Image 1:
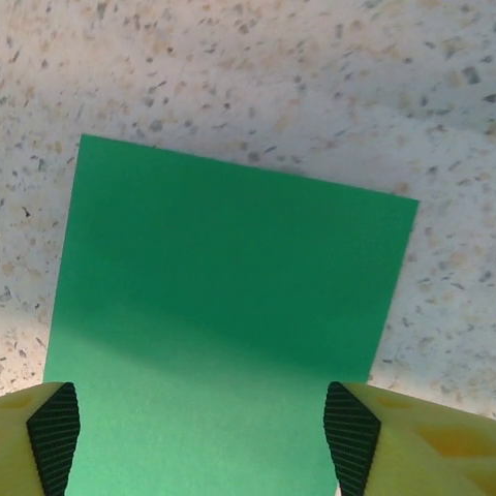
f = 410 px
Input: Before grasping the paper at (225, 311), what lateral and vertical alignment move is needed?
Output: 7 mm right, 3 mm up
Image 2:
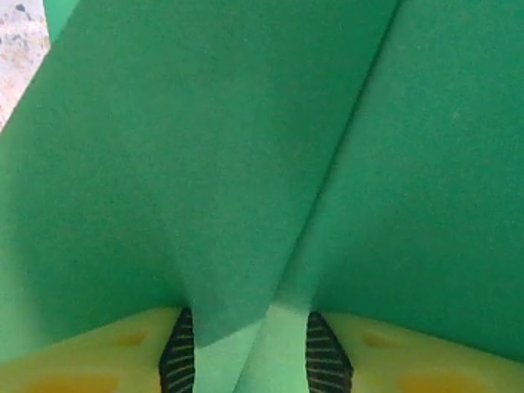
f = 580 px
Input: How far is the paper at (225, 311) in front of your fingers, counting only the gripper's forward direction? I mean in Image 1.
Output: 32 mm
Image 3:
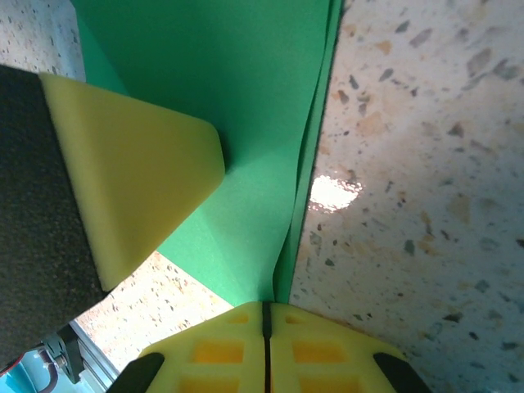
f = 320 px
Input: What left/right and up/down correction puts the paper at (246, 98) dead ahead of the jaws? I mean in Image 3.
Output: 5 mm left, 61 mm up
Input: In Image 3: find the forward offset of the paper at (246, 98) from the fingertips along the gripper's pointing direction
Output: 7 mm
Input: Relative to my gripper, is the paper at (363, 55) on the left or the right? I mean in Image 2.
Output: Right
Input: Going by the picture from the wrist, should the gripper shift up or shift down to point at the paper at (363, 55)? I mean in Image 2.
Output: Up
